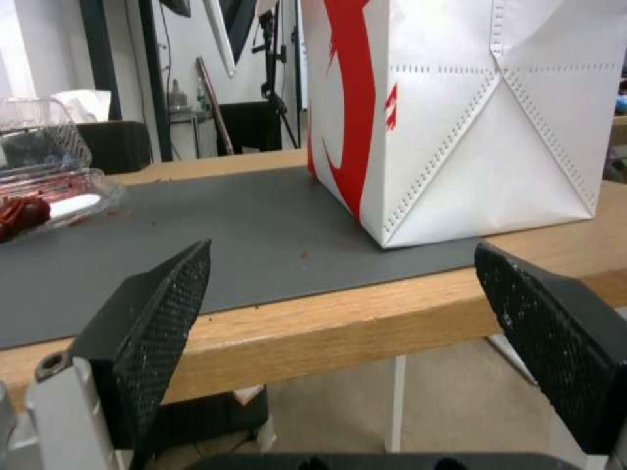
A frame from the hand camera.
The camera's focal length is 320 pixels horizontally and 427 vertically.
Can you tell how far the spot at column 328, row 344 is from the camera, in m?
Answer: 0.159m
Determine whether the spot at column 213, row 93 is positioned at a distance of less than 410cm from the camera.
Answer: yes
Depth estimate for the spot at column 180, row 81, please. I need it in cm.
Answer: 249.3cm
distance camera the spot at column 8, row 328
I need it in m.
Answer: 0.183m
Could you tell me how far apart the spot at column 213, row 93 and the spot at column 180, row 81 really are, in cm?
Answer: 26.3cm
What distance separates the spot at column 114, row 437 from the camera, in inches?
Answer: 2.9in
